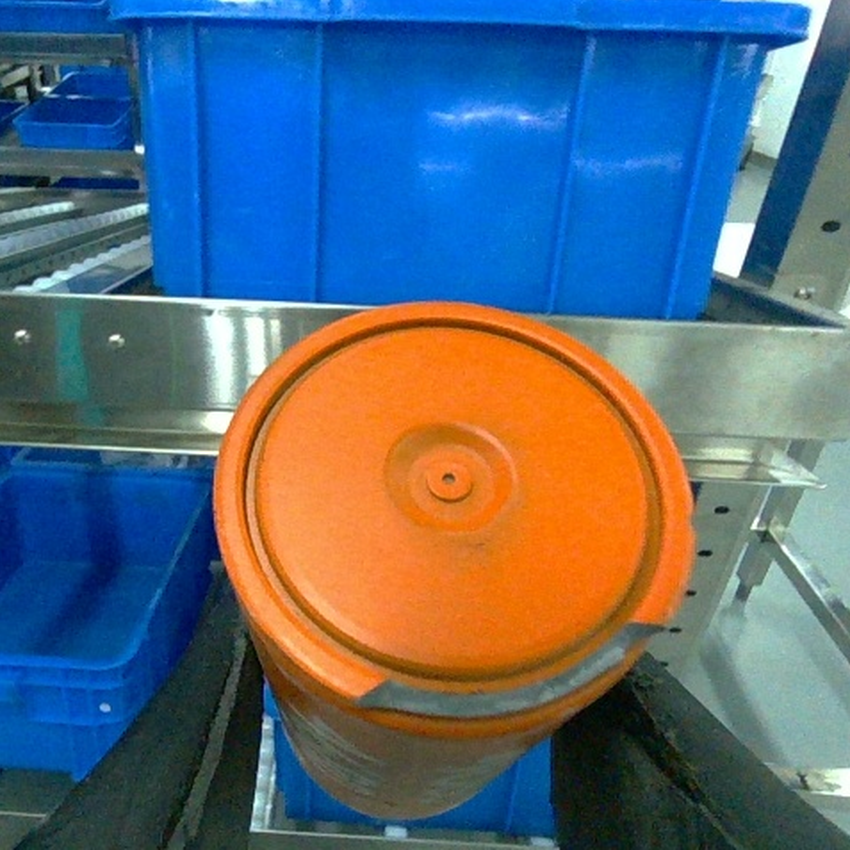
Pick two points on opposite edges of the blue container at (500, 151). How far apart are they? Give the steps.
Physical size ≈ 32.0 cm
Edges: (145, 139), (736, 159)
Apparent size = sqrt((736 - 145)^2 + (159 - 139)^2) = 591 px
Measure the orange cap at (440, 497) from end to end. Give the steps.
Physical size ≈ 4.3 cm
Edges: (218, 511), (686, 483)
Apparent size = sqrt((686 - 218)^2 + (511 - 483)^2) = 469 px
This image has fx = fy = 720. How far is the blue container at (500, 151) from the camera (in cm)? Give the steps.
Distance = focal length * physical size / apparent size = 720 * 32.0 / 591 = 39.0 cm
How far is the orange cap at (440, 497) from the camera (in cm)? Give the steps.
Distance = focal length * physical size / apparent size = 720 * 4.3 / 469 = 6.6 cm
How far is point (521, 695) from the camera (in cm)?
6.1
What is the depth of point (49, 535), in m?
1.110
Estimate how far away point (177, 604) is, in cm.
87.5
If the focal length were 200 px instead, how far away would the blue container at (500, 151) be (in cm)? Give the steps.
Distance = focal length * physical size / apparent size = 200 * 32.0 / 591 = 10.8 cm
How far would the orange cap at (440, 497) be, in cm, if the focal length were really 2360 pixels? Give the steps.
Distance = focal length * physical size / apparent size = 2360 * 4.3 / 469 = 21.6 cm
